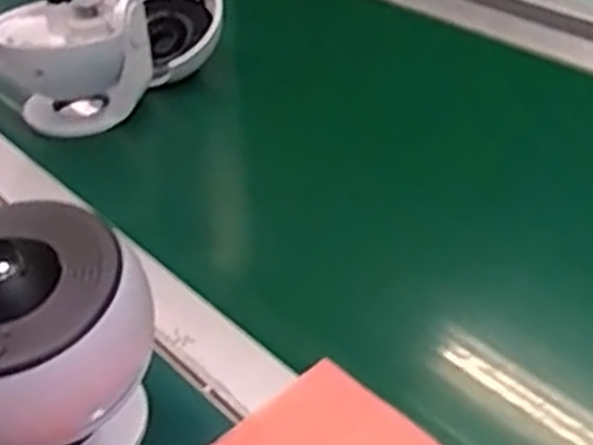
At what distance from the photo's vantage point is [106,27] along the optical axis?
0.654 metres

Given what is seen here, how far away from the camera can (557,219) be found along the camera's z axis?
1329 millimetres

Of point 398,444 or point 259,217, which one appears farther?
point 259,217

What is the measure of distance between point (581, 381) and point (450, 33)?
1.990 ft

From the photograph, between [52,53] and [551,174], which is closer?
[52,53]

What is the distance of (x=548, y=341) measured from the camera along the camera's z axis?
4.606 feet

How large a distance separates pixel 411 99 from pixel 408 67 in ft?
0.167

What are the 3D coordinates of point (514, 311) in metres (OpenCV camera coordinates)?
(0.337, 0.138, 1.397)

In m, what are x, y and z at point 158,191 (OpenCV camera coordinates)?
(-0.151, -0.034, 0.968)

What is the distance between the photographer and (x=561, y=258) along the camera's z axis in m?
1.337

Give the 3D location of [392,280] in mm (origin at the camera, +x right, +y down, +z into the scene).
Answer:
(148, 90, 1384)

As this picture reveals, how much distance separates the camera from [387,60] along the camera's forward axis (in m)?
1.178

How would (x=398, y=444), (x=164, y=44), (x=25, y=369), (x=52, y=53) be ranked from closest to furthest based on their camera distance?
(x=25, y=369) < (x=398, y=444) < (x=52, y=53) < (x=164, y=44)

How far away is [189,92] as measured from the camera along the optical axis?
110.6cm

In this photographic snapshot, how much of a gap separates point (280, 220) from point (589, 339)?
0.508 meters

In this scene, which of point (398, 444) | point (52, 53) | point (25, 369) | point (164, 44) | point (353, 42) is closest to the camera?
point (25, 369)

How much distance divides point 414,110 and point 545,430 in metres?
0.832

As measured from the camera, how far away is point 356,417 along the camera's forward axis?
432 millimetres

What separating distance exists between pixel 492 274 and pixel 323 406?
3.235ft

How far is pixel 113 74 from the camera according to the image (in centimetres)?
68.8

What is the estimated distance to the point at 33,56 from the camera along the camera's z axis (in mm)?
648

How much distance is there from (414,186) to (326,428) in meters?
0.900

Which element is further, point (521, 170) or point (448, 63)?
point (521, 170)
